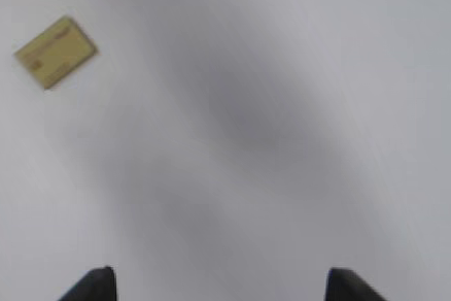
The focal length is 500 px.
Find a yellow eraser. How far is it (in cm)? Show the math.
Position in the image: (55, 52)
Opposite edges: (30, 73), (82, 31)
Apparent size = sqrt((82 - 30)^2 + (73 - 31)^2) = 67 px
Physical size ≈ 3.2 cm
Depth = focal length * physical size / apparent size = 500 * 3.2 / 67 = 23.9 cm
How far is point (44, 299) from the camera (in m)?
0.268
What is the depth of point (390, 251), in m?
0.274
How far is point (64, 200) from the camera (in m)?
0.260
